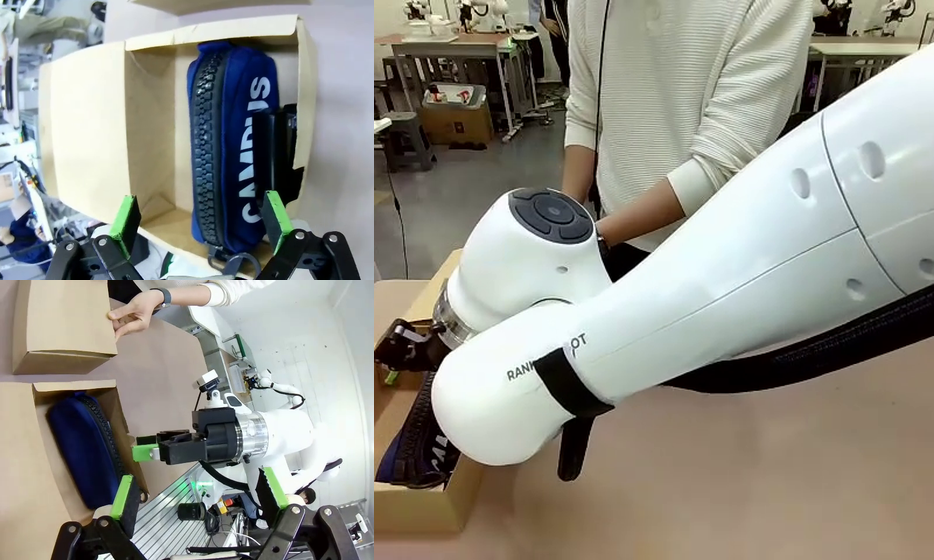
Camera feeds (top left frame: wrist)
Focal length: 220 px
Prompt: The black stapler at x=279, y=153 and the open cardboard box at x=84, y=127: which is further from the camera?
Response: the open cardboard box

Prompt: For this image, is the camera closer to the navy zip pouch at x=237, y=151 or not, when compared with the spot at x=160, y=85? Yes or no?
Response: yes

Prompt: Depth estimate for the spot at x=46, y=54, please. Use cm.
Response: 273.3 cm

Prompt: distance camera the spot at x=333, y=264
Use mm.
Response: 72 mm

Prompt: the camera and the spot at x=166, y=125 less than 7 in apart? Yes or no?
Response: no

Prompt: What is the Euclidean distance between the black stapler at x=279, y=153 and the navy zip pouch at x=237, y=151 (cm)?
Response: 3.9 cm

